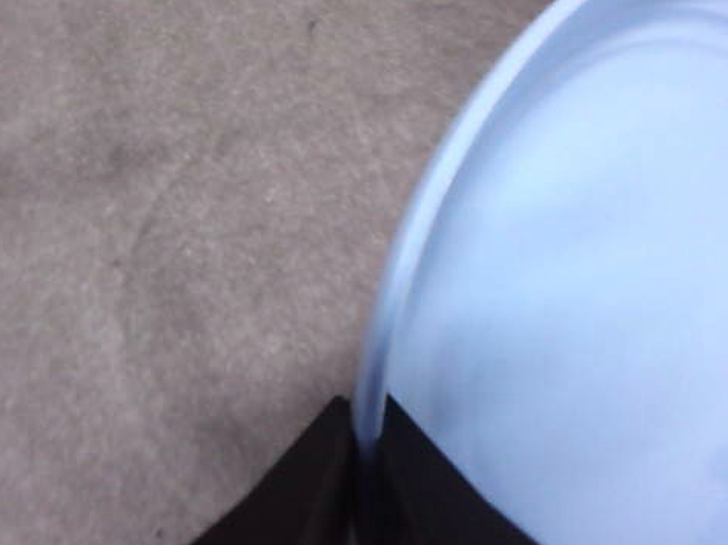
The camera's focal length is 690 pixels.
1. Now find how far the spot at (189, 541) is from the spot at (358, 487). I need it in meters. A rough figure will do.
approx. 0.08 m
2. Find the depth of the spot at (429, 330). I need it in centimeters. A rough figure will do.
approx. 12 cm
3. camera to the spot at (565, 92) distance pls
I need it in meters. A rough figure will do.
approx. 0.13 m
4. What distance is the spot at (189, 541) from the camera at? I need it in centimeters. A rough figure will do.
approx. 16 cm
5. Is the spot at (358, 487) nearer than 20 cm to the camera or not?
yes
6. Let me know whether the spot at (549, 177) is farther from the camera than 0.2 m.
no
